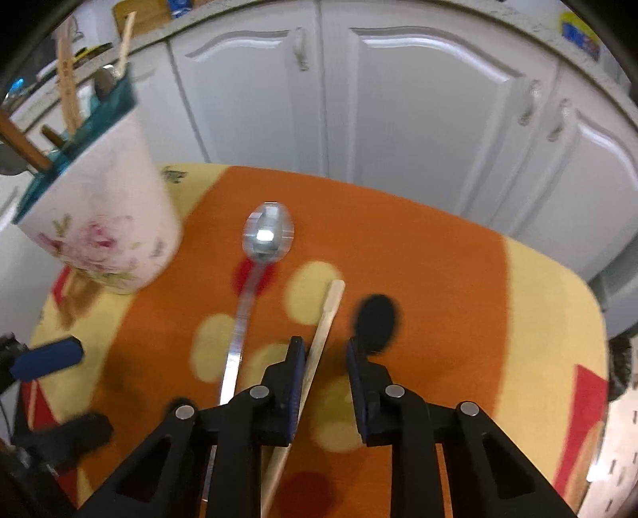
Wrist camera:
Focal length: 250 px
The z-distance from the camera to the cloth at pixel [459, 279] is 145 millimeters.
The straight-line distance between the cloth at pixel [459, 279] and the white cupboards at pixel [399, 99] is 421 millimeters.
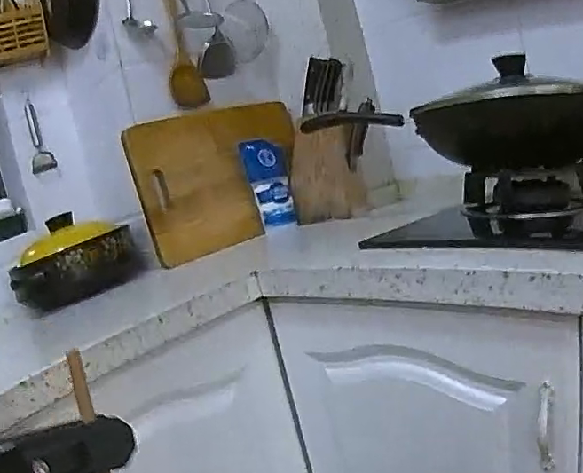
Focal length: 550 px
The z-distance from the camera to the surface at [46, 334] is 727 millimeters.
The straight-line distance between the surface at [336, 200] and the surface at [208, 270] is 346 millimeters.
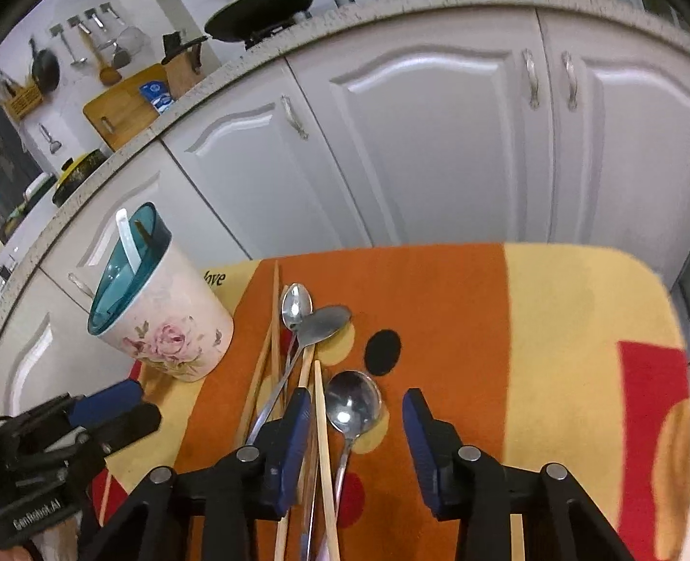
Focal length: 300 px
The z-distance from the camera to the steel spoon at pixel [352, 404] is 167 millimeters.
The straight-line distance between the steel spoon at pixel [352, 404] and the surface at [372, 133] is 518 millimeters.
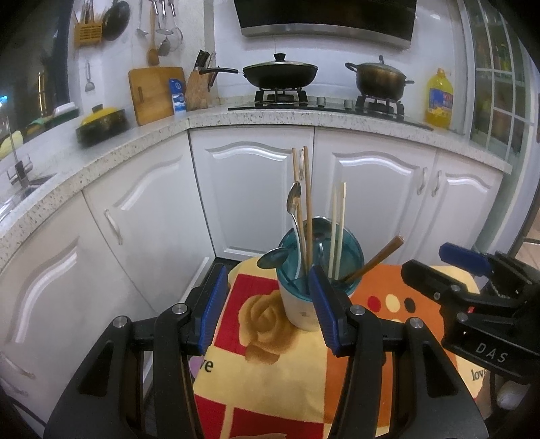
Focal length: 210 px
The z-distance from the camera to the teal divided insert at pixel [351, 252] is 279 millimeters.
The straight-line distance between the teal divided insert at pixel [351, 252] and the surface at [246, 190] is 565 millimeters.
